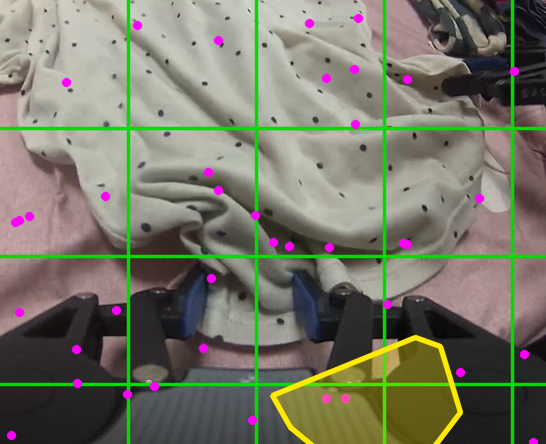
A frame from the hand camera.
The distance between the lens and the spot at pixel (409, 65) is 23.6 centimetres.
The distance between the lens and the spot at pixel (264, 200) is 14.1 centimetres.
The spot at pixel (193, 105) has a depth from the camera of 19.2 centimetres.
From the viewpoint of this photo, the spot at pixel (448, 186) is 17.4 centimetres away.
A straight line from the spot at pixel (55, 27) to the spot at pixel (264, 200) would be 25.2 centimetres long.
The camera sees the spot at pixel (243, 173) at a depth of 14.0 centimetres.
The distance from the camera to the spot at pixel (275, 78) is 20.2 centimetres.
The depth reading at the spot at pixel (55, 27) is 20.9 centimetres.
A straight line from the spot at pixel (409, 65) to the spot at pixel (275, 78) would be 12.1 centimetres long.
